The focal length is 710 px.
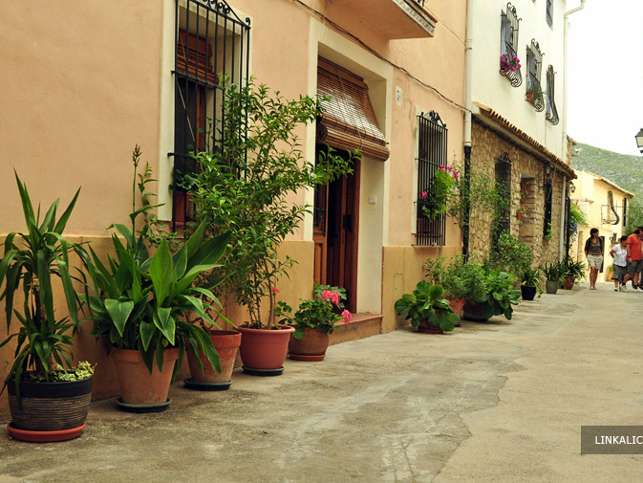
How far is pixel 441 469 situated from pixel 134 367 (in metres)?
1.82

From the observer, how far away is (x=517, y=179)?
14.1 meters

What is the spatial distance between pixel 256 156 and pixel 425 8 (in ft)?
12.5

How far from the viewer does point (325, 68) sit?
737 centimetres

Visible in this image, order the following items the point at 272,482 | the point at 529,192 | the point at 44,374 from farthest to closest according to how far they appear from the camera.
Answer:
the point at 529,192
the point at 44,374
the point at 272,482

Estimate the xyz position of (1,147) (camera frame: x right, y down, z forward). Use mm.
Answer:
(-1668, -488, 3722)

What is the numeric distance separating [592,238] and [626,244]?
781 mm

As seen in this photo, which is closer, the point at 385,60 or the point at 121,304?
the point at 121,304

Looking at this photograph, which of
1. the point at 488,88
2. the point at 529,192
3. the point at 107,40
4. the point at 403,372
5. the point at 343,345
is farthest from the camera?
the point at 529,192

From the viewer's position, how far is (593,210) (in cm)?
4093

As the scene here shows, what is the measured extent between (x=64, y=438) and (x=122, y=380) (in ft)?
2.13

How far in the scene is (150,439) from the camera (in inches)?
140

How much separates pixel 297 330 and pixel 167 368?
1.93m

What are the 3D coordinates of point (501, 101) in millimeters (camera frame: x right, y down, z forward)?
(3131, -2431, 12371)

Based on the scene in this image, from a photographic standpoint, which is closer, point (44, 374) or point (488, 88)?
point (44, 374)

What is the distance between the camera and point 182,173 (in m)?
5.04

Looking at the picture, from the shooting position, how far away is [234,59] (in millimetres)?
5639

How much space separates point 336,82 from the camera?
7530 millimetres

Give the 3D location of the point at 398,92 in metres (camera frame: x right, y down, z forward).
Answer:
(0.92, -1.77, 8.44)

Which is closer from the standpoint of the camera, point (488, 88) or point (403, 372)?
point (403, 372)

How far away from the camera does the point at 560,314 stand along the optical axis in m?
11.1

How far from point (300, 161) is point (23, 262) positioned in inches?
128

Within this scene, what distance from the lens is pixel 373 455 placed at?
135 inches
